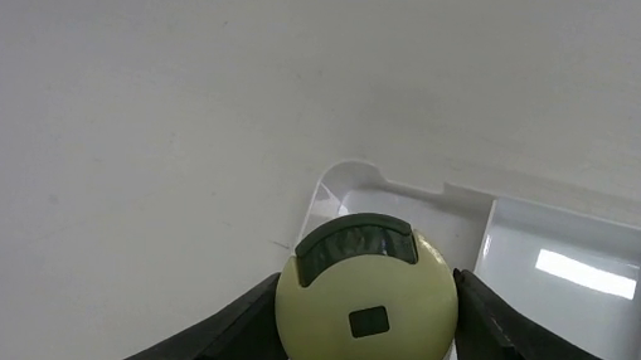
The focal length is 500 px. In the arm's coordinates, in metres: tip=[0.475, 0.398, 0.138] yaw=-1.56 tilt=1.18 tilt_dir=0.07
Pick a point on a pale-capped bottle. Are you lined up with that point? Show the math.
Pale-capped bottle: pixel (367, 327)
Spot straight below the gripper: (372, 281)
Gap right in the picture ≈ 0.003 m
Gap up in the picture ≈ -0.015 m
Picture right, in the arm's axes = (cos(yaw), sin(yaw)) = (cos(-1.56), sin(-1.56)) = (0.011, -1.000)
Picture up, in the arm's axes = (-sin(yaw), cos(yaw)) = (1.000, 0.011)
Move = gap right × picture right + gap up × picture up = 0.003 × (0.011, -1.000) + (-0.015) × (1.000, 0.011) = (-0.015, -0.003) m
New position = tip + move = (0.475, 0.398) + (-0.015, -0.003) = (0.460, 0.395) m
Length of the move = √((-0.015)² + (-0.003)²) = 0.015 m
Lined up (within 0.02 m)? 0.015 < 0.02, so yes
